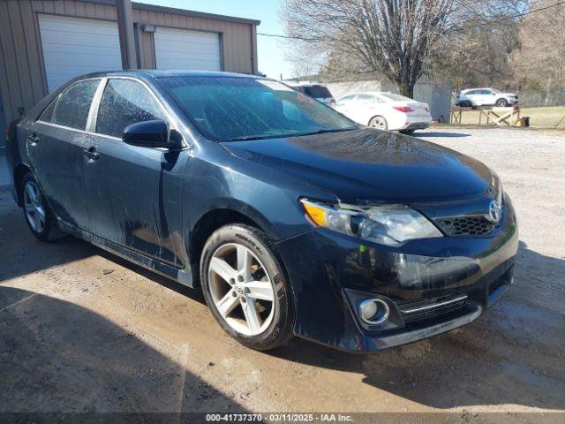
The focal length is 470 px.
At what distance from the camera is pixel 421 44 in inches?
912

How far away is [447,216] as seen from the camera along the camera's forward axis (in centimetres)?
235

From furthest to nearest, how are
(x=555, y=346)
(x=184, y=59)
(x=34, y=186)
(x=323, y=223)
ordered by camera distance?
(x=184, y=59), (x=34, y=186), (x=555, y=346), (x=323, y=223)

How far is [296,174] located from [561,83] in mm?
53214

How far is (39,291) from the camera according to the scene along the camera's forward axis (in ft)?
11.9

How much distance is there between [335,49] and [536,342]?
956 inches

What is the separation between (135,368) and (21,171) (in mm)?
3161

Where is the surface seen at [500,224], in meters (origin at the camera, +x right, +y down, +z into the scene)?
(1.21, 0.07, 2.61)

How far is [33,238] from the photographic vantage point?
502 centimetres

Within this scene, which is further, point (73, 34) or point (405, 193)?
point (73, 34)

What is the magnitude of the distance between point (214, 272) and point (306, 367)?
769mm

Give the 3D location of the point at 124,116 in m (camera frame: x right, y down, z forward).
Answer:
(-1.17, -0.71, 3.50)

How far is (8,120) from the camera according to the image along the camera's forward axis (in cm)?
1136

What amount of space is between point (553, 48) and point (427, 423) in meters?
44.5

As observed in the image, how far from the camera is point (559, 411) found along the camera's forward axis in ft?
7.36

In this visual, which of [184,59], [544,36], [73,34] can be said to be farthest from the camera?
[544,36]

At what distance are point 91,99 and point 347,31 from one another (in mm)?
22405

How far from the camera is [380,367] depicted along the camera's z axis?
8.56 feet

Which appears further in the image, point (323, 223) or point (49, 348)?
point (49, 348)

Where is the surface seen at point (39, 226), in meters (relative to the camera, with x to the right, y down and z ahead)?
(-2.43, 0.15, 4.70)

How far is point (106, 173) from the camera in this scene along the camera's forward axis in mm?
3465

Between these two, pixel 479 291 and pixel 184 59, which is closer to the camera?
pixel 479 291

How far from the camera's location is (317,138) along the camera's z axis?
10.6ft
